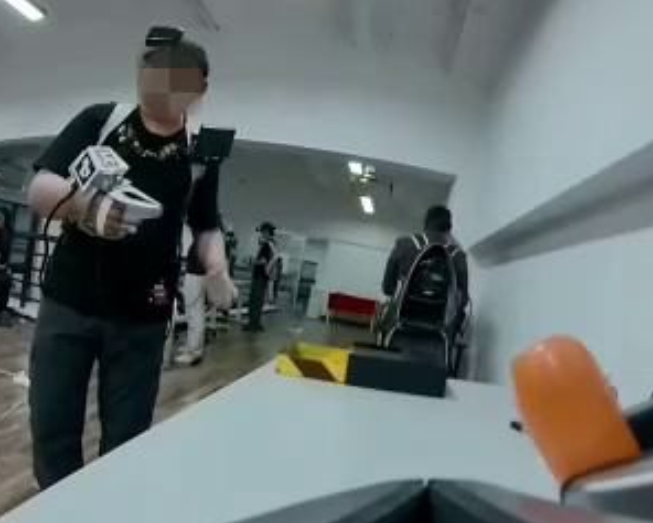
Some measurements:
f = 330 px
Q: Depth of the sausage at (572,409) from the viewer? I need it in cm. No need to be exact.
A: approximately 11 centimetres
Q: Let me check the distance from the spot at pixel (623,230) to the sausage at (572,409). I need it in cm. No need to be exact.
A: approximately 115 centimetres
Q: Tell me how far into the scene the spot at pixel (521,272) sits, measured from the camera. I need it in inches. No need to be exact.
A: approximately 66 inches
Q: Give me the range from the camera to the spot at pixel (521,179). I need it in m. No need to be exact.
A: approximately 1.51 metres
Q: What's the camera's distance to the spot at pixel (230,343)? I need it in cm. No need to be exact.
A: approximately 388 centimetres
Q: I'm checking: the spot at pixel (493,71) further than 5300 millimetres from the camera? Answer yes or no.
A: no
